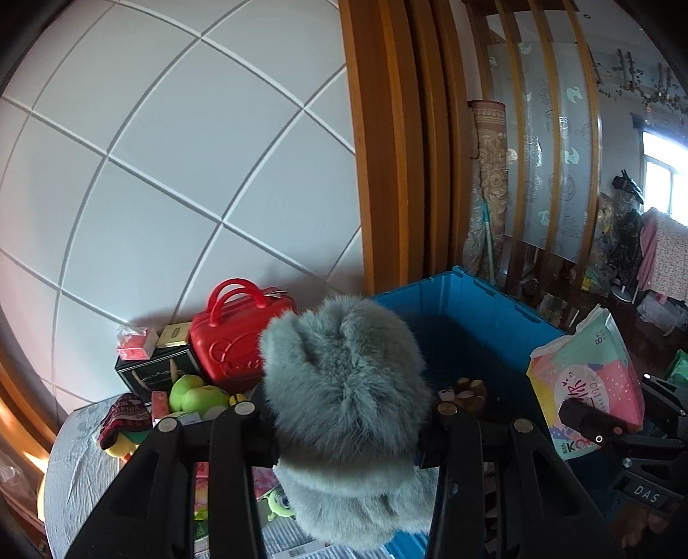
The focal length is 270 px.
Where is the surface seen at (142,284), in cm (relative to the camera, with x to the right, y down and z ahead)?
(-59.6, -2.0, 61.9)

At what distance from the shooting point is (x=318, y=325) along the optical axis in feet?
0.272

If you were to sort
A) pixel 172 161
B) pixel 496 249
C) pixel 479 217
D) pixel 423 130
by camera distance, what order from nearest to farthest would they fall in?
1. pixel 172 161
2. pixel 423 130
3. pixel 479 217
4. pixel 496 249

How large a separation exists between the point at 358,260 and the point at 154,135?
0.825 metres

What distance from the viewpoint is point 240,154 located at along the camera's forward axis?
2.089ft

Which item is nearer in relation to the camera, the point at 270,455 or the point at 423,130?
the point at 270,455

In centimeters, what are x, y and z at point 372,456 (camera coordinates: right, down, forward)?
(0.8, 4.8, 6.7)

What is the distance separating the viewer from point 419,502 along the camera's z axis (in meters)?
0.075

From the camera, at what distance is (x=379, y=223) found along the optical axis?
83.9 centimetres

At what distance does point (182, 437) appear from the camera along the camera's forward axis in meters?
0.062

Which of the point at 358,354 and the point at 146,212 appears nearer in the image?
the point at 358,354

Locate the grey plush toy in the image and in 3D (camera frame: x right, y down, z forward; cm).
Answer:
[344, 387], at (0.0, 2.7, 7.0)

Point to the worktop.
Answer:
(78, 465)

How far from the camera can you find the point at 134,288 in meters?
0.608

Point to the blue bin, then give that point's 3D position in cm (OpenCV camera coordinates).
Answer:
(465, 310), at (28.5, 4.4, 57.5)

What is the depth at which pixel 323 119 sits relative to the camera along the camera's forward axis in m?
0.708

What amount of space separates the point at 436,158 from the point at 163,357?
3.482 feet

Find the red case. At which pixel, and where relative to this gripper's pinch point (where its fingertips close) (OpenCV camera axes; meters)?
[241,340], offset (-0.257, 0.088, 0.495)

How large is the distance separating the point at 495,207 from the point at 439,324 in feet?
2.596

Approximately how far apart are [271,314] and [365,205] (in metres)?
0.446

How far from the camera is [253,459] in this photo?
0.066 m
